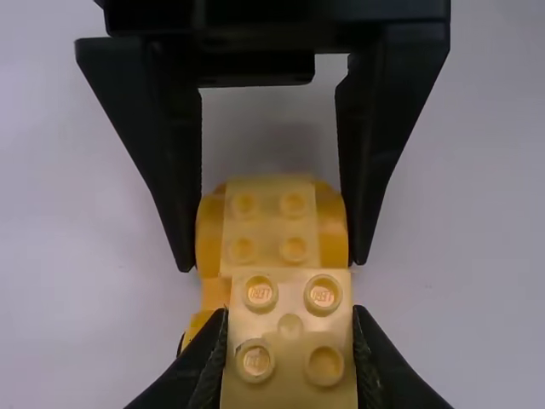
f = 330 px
Operator: How long would a straight line from the spot at [463, 141] to the spot at [434, 149] be in cm? Format: JSON
Robot: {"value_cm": 1.7}
Operator: How long would a straight line from the spot at [21, 302] to the spot at [11, 290] be in cm? Format: JSON
Robot: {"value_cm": 0.9}
Operator: How long would a straight line from the spot at [233, 388] to the spot at [100, 371] be in cm? Format: JSON
Robot: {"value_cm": 7.8}
Operator: Along the viewing direction, how far away is the spot at [11, 290] in cm? Format: JSON
Robot: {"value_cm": 14.3}
Operator: Depth reading at the spot at [100, 371] in cm? Format: JSON
Robot: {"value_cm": 12.8}
Operator: For this image, is the camera closer to the spot at [463, 141] or not, when compared with the spot at [21, 302]? Format: JSON
Robot: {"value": false}
Operator: Taking 39 centimetres as the threshold, is the spot at [66, 112] beyond it from the camera? Format: JSON
Robot: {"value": false}
